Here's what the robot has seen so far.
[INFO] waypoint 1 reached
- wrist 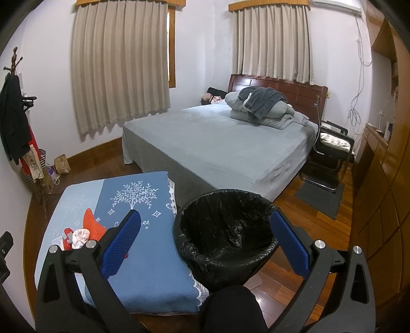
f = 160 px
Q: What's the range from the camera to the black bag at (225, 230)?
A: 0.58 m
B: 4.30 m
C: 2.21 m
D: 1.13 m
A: A
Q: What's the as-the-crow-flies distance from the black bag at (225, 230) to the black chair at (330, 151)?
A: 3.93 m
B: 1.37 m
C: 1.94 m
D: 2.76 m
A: B
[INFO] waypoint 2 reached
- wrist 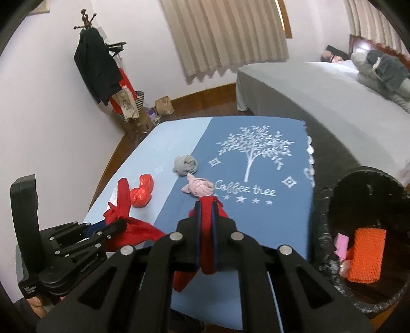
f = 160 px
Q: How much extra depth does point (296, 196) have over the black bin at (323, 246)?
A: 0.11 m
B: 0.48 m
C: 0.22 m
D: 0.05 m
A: A
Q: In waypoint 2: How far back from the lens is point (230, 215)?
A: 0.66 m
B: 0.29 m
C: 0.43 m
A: B
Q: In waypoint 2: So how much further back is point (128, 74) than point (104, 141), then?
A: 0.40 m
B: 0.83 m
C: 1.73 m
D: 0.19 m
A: A
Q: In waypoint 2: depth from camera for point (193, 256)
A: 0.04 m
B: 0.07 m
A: B
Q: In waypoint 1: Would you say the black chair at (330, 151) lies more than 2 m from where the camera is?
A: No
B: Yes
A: A
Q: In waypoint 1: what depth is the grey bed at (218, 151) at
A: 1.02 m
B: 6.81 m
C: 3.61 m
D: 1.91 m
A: A
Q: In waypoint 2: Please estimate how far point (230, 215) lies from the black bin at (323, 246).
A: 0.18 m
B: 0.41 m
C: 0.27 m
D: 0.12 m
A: A
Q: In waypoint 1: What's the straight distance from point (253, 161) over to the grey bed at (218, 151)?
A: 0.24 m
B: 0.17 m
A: A
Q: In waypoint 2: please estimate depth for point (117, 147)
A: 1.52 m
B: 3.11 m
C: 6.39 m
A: A
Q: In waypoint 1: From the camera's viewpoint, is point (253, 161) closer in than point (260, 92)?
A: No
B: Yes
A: B
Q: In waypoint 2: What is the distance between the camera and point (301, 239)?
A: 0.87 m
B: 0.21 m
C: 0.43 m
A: B
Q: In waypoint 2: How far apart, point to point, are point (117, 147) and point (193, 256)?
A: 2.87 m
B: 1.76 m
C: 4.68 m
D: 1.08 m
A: B
